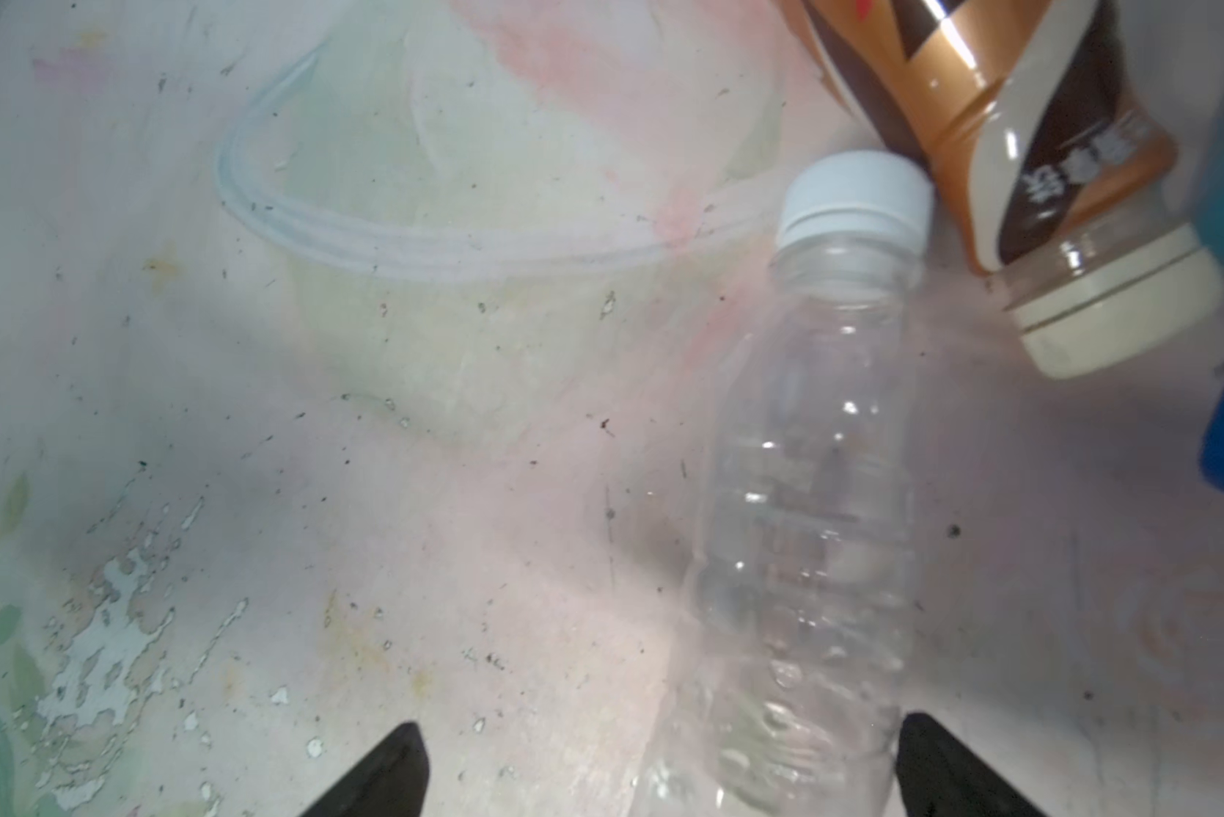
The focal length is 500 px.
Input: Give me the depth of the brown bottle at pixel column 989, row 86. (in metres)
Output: 0.098
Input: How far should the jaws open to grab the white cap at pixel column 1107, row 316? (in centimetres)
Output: 1.8
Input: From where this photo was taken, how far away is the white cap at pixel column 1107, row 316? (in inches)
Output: 3.9
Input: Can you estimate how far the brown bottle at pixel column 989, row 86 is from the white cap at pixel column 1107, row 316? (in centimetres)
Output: 4.9
